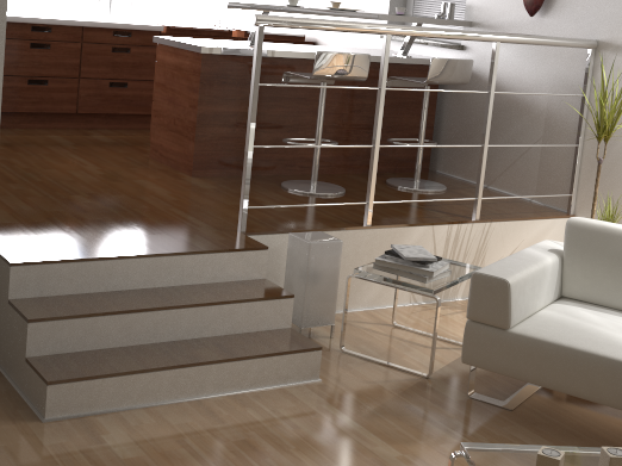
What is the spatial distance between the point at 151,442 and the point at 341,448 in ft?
2.25

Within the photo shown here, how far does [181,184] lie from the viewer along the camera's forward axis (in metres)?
6.03

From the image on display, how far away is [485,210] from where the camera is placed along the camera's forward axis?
20.3 ft

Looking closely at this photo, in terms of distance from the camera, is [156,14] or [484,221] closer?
[484,221]

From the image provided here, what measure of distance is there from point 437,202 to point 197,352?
2.42 m

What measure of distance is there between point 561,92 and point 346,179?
1.44 meters

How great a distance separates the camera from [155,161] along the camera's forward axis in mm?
6644

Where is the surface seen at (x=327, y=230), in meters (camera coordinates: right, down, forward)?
(0.08, -0.02, 5.31)

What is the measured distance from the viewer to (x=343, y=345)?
4932 mm

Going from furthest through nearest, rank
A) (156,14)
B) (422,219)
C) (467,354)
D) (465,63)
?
1. (156,14)
2. (465,63)
3. (422,219)
4. (467,354)

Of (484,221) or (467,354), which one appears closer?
(467,354)

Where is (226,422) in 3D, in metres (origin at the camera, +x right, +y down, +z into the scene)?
(-0.32, 0.71, 4.04)

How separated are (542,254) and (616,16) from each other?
1.98 m

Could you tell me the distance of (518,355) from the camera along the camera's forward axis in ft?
13.9

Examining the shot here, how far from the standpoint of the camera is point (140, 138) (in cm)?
745

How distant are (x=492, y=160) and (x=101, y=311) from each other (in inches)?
136

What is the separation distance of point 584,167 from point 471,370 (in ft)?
7.13

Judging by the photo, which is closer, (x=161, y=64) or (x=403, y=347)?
(x=403, y=347)

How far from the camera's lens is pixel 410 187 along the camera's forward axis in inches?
258

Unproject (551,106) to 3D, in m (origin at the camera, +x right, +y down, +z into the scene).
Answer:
(1.48, -0.78, 6.40)

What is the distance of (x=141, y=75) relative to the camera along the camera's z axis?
304 inches

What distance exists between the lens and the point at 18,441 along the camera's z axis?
12.1ft

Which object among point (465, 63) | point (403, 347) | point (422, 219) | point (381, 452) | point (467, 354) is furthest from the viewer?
point (465, 63)
